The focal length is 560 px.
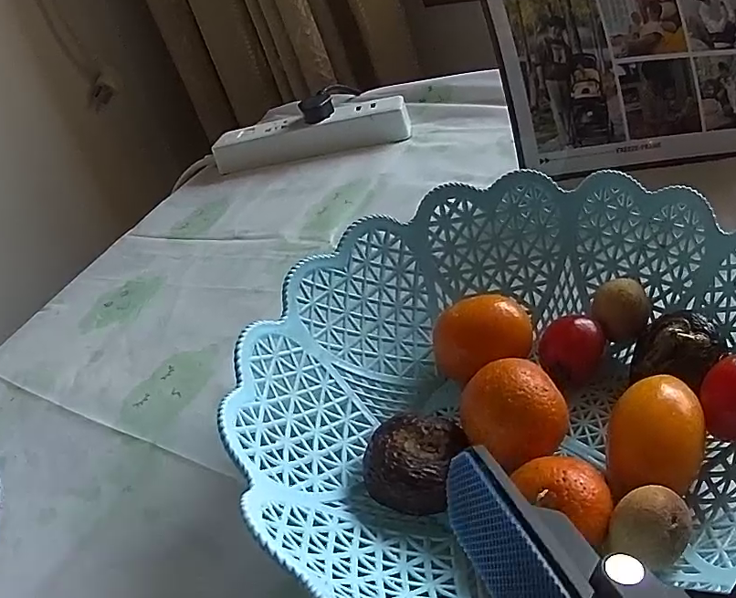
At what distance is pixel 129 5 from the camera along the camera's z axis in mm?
728

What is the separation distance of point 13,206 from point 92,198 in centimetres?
12.9

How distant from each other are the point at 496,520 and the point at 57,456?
0.240m

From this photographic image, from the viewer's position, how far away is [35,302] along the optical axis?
653 mm

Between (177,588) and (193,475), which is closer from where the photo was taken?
(177,588)

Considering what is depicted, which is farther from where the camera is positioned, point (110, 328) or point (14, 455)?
point (110, 328)

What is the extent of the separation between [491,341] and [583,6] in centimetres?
25.7

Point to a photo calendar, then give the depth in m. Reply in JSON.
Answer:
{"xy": [666, 62], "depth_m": 0.328}

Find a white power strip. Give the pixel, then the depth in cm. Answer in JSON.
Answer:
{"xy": [306, 134], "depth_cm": 49.1}

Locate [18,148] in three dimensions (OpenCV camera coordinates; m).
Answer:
(-0.445, -0.203, 0.610)

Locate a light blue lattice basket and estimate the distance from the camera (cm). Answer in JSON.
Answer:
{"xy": [341, 337], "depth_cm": 23.7}

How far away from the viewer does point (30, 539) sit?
205 mm

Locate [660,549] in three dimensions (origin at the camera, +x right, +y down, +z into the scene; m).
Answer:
(0.086, 0.066, 0.130)

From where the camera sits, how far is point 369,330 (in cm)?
24.5

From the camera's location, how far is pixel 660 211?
0.744 ft

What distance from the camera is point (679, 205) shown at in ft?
0.719

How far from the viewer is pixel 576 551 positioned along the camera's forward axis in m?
0.080

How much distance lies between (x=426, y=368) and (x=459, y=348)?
0.094 feet

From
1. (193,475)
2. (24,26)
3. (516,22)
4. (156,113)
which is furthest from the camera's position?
(156,113)

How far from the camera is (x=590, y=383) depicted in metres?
0.220
